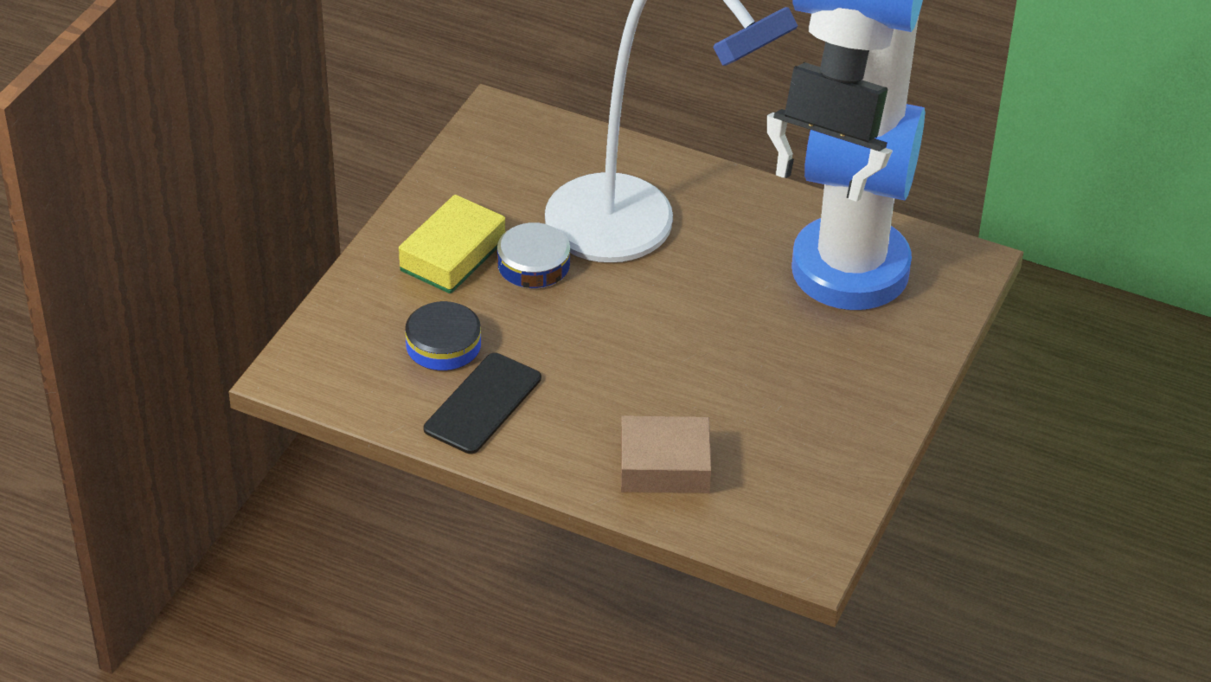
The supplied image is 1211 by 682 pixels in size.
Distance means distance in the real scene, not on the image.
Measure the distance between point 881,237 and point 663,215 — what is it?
275 millimetres

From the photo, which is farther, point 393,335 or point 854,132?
point 393,335

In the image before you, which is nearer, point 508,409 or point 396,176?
point 508,409

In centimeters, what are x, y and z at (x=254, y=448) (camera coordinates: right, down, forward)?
(-48.8, 15.0, 348.2)

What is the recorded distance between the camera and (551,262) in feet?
9.515

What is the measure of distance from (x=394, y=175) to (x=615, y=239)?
112.9 centimetres

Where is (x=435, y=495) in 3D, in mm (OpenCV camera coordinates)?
(-239, 217, 3524)

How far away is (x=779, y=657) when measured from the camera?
332.6 cm

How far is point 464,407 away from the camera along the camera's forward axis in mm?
2767

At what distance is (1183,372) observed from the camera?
3.727 metres

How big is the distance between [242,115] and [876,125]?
3.300 ft

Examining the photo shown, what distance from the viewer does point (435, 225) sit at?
293.9 centimetres

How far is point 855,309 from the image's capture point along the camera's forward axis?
2.897m

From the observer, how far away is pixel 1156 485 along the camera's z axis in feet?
11.687

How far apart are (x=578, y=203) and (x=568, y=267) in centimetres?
10.4

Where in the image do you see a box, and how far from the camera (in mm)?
(665, 454), 2681 mm

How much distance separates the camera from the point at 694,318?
288.7cm

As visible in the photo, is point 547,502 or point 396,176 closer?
point 547,502
